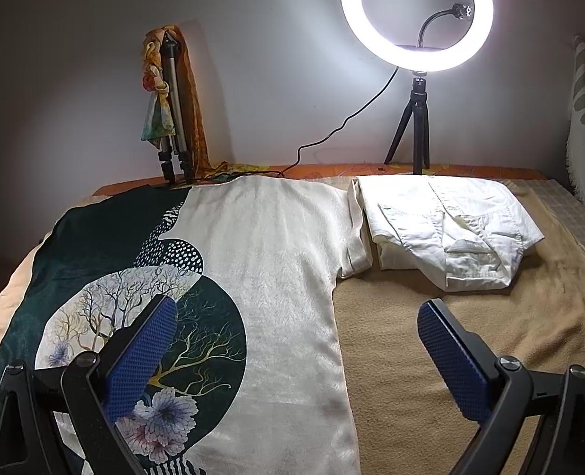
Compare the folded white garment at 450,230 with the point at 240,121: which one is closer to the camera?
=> The folded white garment at 450,230.
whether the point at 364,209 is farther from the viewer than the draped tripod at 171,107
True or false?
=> False.
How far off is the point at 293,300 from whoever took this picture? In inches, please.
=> 13.2 inches.
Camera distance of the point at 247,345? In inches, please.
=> 11.4 inches.
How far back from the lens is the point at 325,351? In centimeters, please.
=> 27.7 centimeters.
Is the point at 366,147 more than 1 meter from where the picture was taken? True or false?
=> False.
